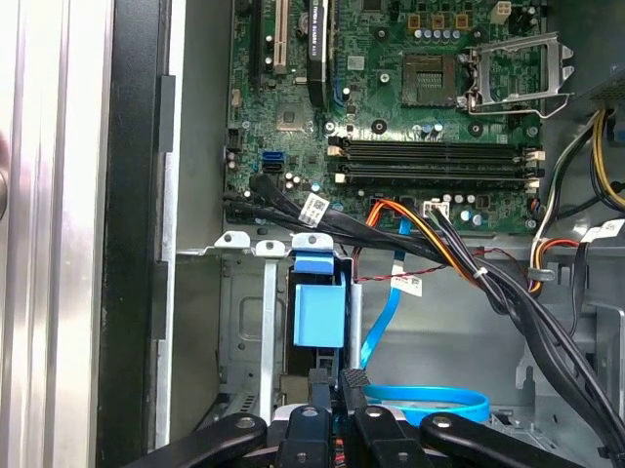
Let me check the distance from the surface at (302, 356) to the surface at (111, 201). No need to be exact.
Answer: 10 centimeters
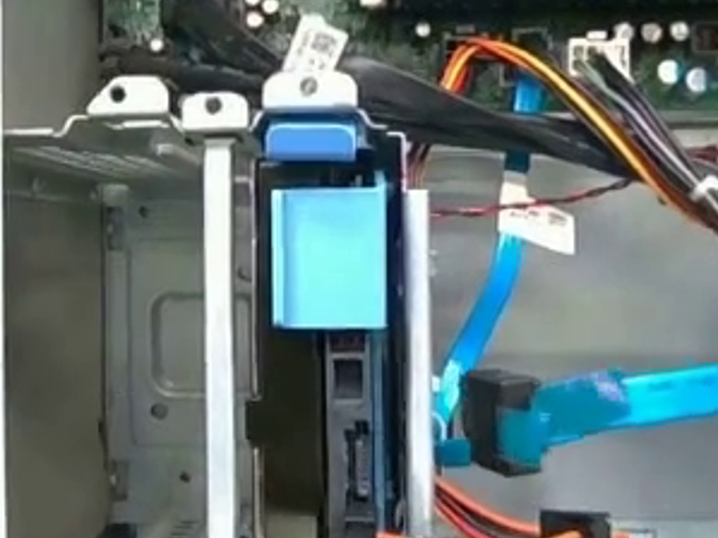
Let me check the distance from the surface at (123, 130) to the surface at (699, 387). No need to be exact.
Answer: 13 centimeters
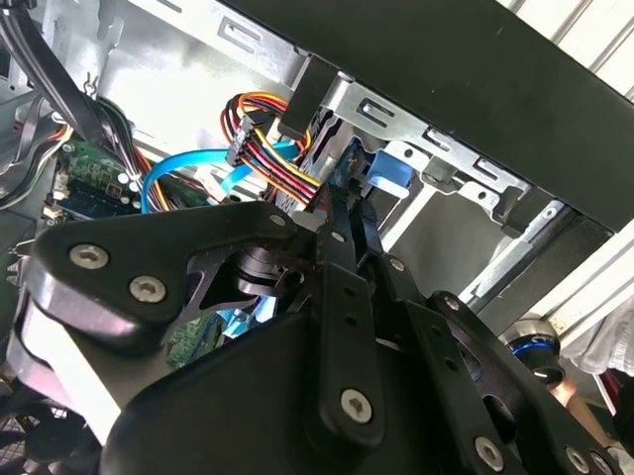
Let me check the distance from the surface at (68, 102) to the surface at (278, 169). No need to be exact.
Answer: 10 centimeters
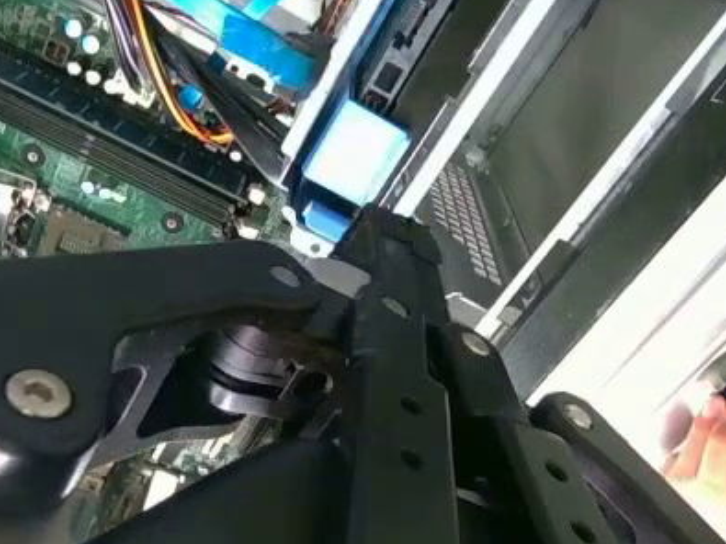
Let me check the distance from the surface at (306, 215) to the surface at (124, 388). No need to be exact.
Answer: 13 centimeters
